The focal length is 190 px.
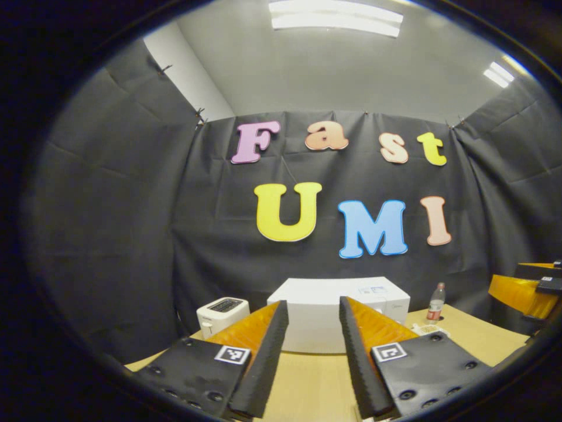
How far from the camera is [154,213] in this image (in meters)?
0.862

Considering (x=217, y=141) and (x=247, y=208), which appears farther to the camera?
(x=217, y=141)

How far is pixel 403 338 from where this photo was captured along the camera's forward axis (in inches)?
2.35

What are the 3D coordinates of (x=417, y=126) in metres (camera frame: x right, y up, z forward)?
(1.001, 0.752, 1.000)

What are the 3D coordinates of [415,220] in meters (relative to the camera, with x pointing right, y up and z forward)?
(0.727, -0.054, 0.830)

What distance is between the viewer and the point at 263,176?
41.34 inches

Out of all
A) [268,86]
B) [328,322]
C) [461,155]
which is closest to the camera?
[328,322]

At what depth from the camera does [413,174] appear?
0.906m

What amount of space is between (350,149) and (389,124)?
444mm

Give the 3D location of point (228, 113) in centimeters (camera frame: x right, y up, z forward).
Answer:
(-92.9, 178.6, 261.7)

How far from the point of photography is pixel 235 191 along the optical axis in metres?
1.039

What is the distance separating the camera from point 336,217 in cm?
91.2

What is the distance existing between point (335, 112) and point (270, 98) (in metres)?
1.831

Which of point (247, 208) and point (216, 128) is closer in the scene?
point (247, 208)

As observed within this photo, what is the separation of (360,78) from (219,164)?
221.5 cm

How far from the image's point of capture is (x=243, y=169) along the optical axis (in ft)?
3.567

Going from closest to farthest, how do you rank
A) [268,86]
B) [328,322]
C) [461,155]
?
[328,322]
[461,155]
[268,86]

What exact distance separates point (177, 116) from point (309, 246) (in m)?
1.282

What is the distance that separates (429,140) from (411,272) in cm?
105.5

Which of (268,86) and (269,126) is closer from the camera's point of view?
(269,126)

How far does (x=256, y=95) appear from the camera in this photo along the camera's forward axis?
2407mm

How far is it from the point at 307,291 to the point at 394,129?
126.6 centimetres

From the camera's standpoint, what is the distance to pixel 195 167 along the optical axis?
1.112 m
